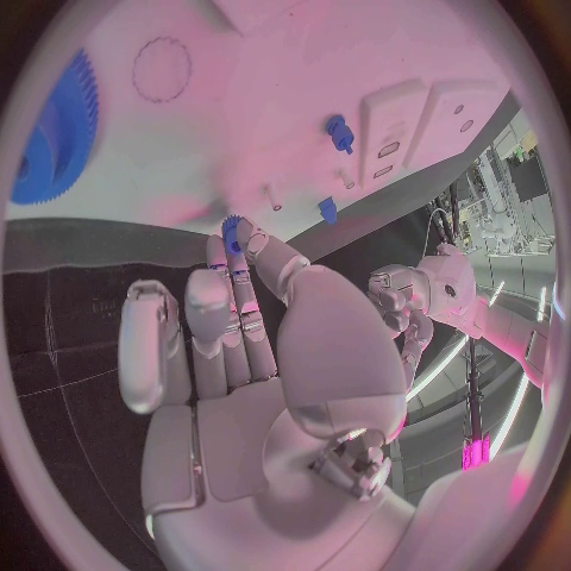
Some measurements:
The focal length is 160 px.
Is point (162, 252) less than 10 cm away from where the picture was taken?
No.

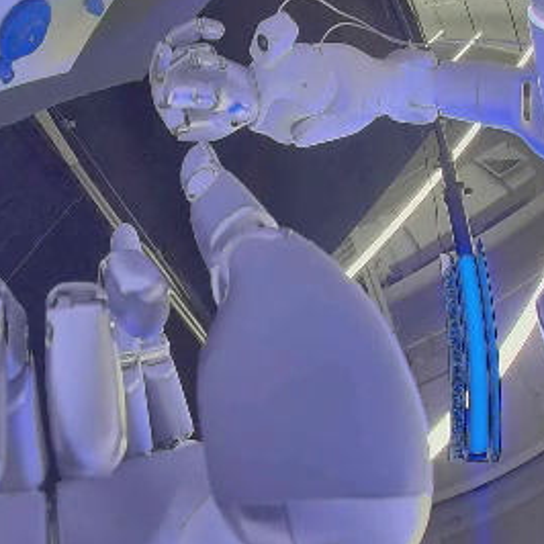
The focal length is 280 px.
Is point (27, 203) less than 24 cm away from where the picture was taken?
No.

